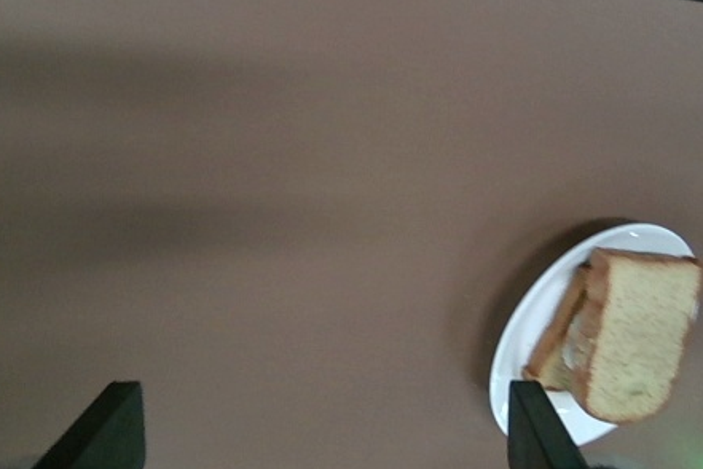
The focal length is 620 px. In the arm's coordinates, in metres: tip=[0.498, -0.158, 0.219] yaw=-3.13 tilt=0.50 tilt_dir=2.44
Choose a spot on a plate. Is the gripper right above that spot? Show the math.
Plate: at (518, 358)
Going straight down, the gripper lands at: (197, 131)
Gap right in the picture ≈ 0.236 m
Gap up in the picture ≈ -0.245 m
Picture right, in the arm's axes = (cos(yaw), sin(yaw)) = (cos(-3.13), sin(-3.13)) = (-1.000, -0.012)
Picture up, in the arm's axes = (-sin(yaw), cos(yaw)) = (0.012, -1.000)
Move = gap right × picture right + gap up × picture up = 0.236 × (-1.000, -0.012) + (-0.245) × (0.012, -1.000) = (-0.239, 0.242) m
New position = tip + move = (0.498, -0.158) + (-0.239, 0.242) = (0.259, 0.084) m
Length of the move = √((-0.239)² + 0.242²) = 0.340 m
Lined up (within 0.02 m)? 0.340 ≥ 0.02, so no
